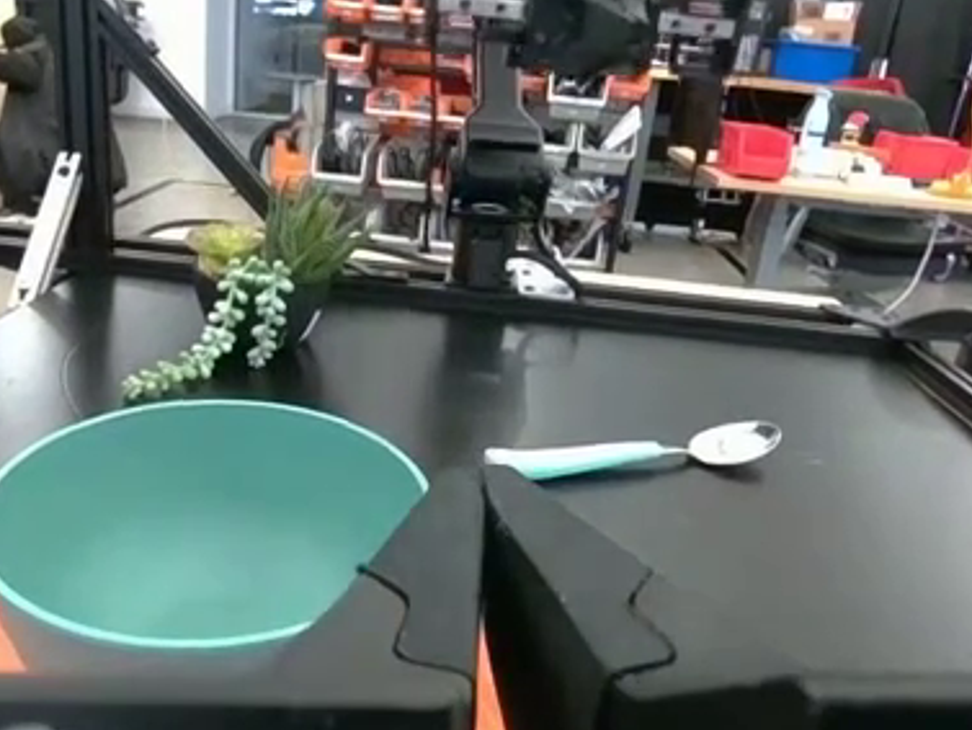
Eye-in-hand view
Operator check: the cup at (x=197, y=532) left or right of TCP?
left
camera view, up or down, to get the fingers pointed at the cup at (x=197, y=532)
down
How far does the TCP still need to travel forward to reach the level of the cup at (x=197, y=532)? A rough figure will do.
8 inches
